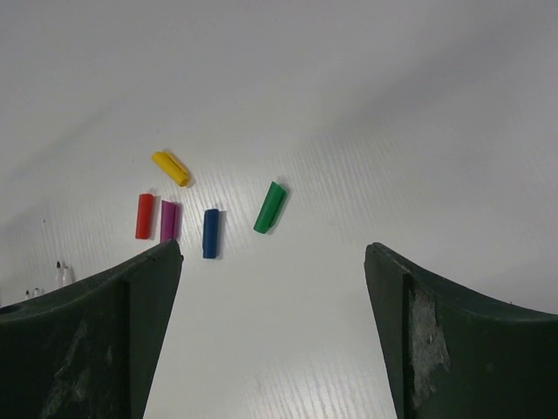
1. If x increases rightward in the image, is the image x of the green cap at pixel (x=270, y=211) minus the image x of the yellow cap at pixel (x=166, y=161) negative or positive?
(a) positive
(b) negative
(a) positive
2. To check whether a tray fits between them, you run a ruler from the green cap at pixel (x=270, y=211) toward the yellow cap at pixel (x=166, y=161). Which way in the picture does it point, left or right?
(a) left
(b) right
(a) left
